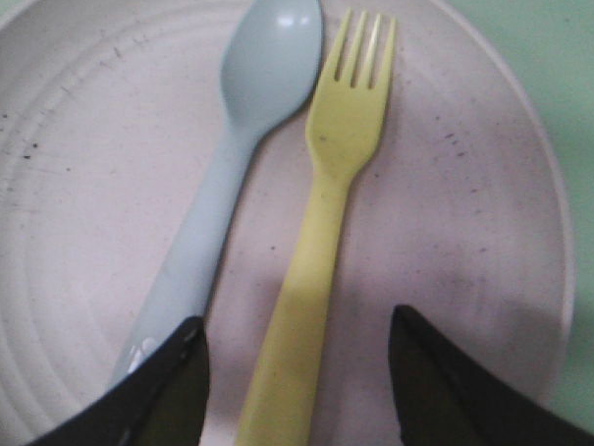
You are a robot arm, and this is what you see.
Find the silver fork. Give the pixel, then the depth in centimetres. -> I can't tell, because I don't see any silver fork.
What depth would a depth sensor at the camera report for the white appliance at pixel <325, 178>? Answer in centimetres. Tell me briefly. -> There isn't a white appliance in this view.
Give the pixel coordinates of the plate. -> <82, 188>
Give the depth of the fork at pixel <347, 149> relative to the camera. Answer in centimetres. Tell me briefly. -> Measured from the camera, the fork at pixel <347, 149> is 16.3 cm away.
